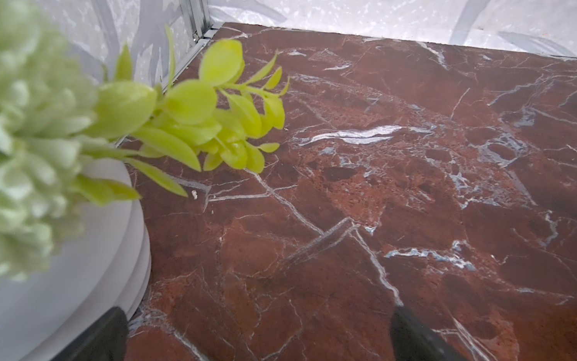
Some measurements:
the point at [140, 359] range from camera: 14.2 cm
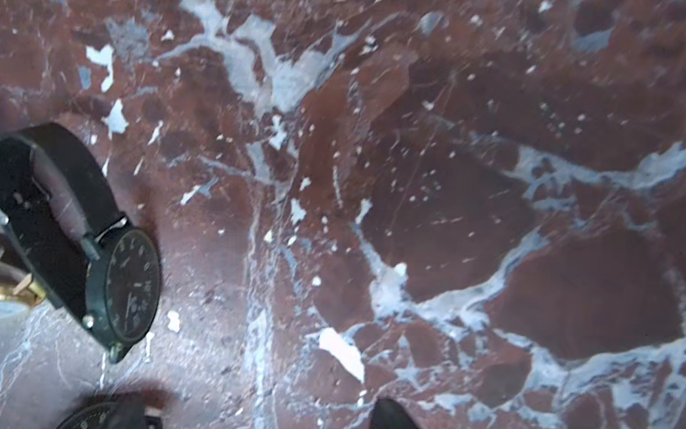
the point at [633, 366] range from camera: 23.9 cm
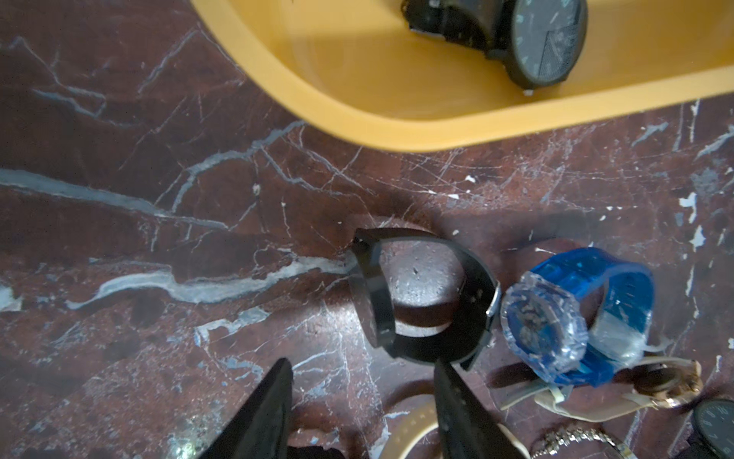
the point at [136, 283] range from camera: 11.7 cm
